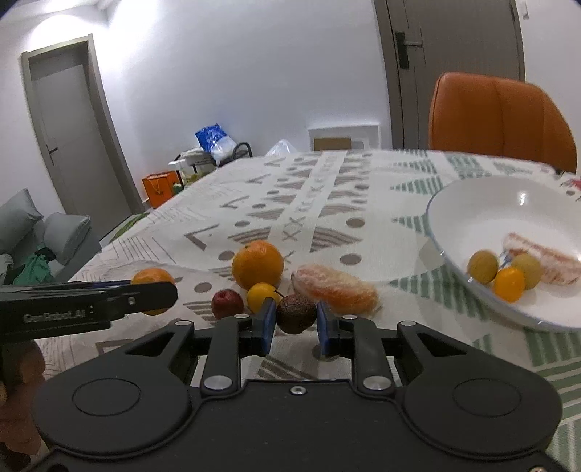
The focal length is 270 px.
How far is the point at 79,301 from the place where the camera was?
96mm

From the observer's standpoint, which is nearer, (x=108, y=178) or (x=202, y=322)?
(x=202, y=322)

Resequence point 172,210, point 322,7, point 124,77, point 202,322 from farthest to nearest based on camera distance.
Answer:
1. point 124,77
2. point 322,7
3. point 172,210
4. point 202,322

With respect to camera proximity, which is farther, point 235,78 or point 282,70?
point 235,78

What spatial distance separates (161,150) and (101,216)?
2.880 ft

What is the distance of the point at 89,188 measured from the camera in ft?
6.350

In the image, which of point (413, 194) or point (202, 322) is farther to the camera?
point (413, 194)

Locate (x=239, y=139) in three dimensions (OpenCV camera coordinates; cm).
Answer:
(-44.3, -74.7, 188.9)

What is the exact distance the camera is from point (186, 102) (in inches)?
71.87

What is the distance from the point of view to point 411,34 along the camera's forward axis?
1.097m

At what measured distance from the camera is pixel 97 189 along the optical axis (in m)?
2.022

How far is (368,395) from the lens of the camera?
0.052 metres

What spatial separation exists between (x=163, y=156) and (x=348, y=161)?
7.573 ft

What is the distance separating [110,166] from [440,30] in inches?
114.36

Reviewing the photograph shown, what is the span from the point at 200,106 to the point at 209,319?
6.762ft

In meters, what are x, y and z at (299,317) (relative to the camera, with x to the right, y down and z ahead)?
(0.000, 0.037, 0.126)

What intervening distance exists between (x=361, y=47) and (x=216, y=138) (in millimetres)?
1168

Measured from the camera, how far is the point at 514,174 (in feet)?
1.014

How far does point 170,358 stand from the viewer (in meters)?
0.063

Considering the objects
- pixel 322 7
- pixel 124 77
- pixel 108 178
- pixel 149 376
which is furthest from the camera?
pixel 108 178

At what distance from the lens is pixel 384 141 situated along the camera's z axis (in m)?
1.546

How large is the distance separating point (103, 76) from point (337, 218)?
275.4 centimetres

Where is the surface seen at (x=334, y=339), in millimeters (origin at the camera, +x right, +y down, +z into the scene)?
(13, 36, 92)
